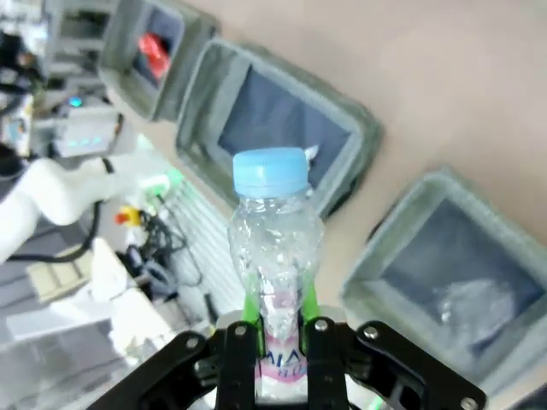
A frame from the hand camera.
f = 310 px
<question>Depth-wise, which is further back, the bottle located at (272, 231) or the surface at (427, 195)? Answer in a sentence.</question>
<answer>The surface at (427, 195), it's more distant.</answer>
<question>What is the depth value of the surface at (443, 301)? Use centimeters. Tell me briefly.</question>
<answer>39.3 centimeters.</answer>
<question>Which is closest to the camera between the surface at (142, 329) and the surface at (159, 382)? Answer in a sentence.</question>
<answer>The nearer one is the surface at (159, 382).</answer>
